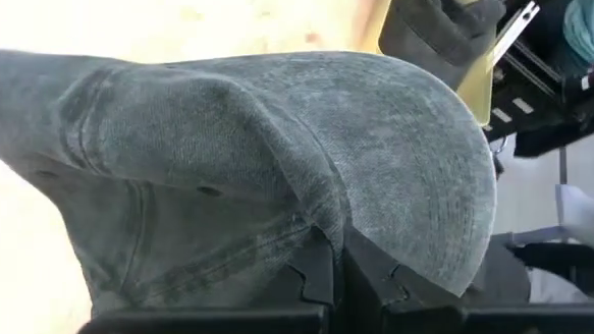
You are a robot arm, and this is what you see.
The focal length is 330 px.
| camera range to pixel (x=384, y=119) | 12.1 cm |
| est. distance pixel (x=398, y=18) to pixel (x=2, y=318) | 49.7 cm |
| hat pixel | (x=274, y=172) |
